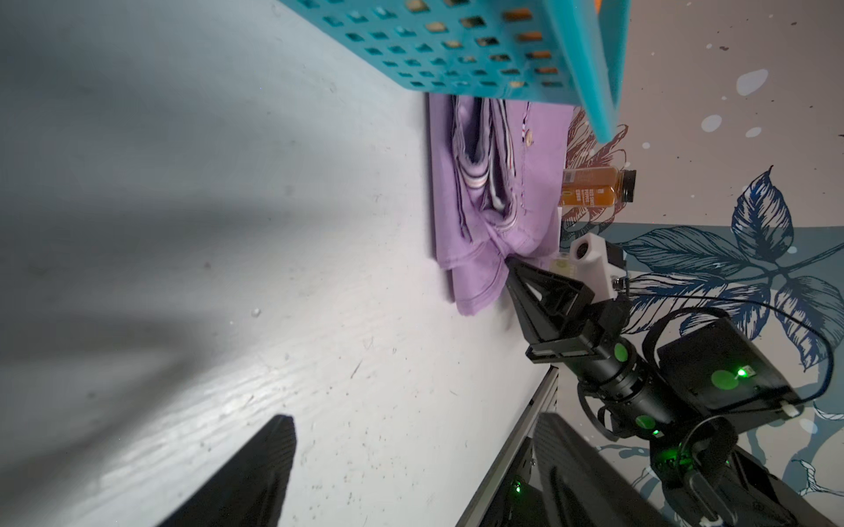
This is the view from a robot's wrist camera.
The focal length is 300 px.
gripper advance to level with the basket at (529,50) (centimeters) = 5.4
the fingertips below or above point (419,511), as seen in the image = above
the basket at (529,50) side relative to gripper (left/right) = right
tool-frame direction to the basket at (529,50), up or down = up
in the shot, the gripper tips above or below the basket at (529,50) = below
